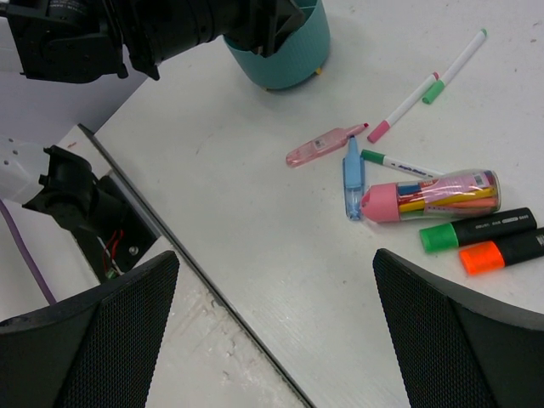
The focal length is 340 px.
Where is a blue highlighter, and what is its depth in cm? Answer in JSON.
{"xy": [352, 163], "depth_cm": 41.6}
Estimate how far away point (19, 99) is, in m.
0.608
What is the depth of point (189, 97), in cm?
60.9
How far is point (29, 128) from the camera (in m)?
0.646
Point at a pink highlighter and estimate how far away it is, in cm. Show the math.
Location: (329, 142)
Edge pixels: (286, 163), (367, 123)
Size in the image = √((367 - 286)² + (163 - 123)²) = 90 px
Physical size ≈ 11.9 cm
Distance = focal length × physical size / size in the image = 340 × 11.9 / 90 = 45.0 cm
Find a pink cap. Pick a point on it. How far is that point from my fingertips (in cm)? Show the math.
Where the fingertips would meet: at (275, 249), depth ≈ 14.9 cm
Pink cap: at (378, 203), depth ≈ 35.6 cm
Ahead = object depth - fingertip depth = 35.6 - 14.9 = 20.7 cm
Right of the fingertips ≈ 10.8 cm
Down from the fingertips ≈ -2.4 cm
Straight-line distance = √(ahead² + right² + down²) = √(20.7² + 10.8² + (-2.4)²) = 23.5 cm
